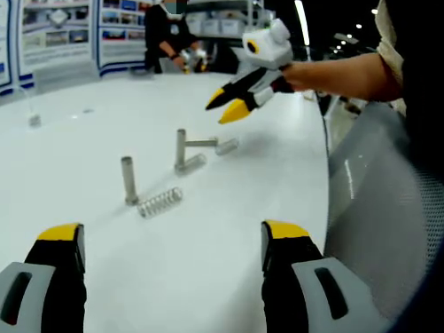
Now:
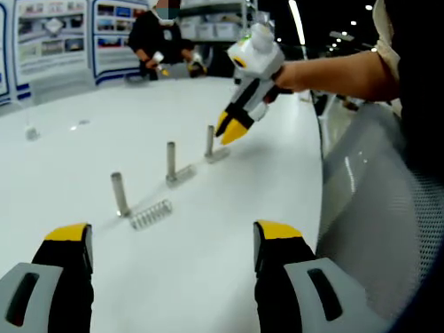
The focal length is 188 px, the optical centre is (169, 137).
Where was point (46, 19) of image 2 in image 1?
[51, 10]
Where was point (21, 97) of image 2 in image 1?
[24, 87]
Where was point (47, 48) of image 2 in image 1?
[51, 39]
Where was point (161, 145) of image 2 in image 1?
[169, 135]
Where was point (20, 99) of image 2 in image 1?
[23, 88]
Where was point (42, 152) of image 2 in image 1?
[46, 139]
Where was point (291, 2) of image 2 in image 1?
[297, 2]
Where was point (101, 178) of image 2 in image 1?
[107, 166]
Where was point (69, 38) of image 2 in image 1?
[74, 30]
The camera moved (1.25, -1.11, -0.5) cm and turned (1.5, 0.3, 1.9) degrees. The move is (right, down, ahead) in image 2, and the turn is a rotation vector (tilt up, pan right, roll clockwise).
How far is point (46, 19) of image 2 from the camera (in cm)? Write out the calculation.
In image 1: (51, 10)
Lens distortion: too large to triangulate
Estimated depth ≈ 144.1 cm
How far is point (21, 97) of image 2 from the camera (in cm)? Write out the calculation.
In image 1: (24, 87)
Lens distortion: too large to triangulate
Estimated depth ≈ 153.7 cm
